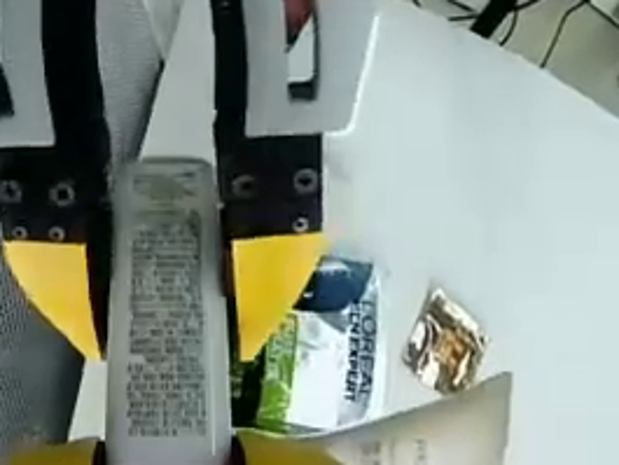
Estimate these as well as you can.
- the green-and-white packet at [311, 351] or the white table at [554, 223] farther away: white table
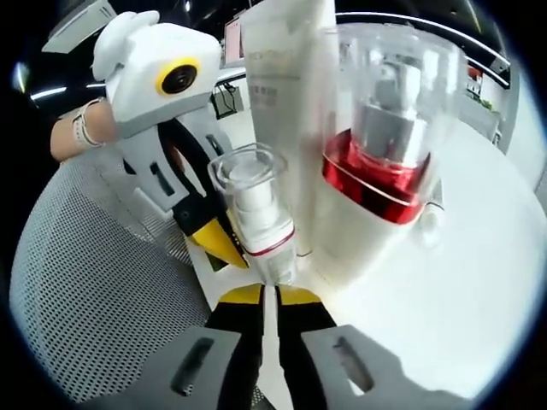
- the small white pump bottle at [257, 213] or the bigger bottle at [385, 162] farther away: small white pump bottle
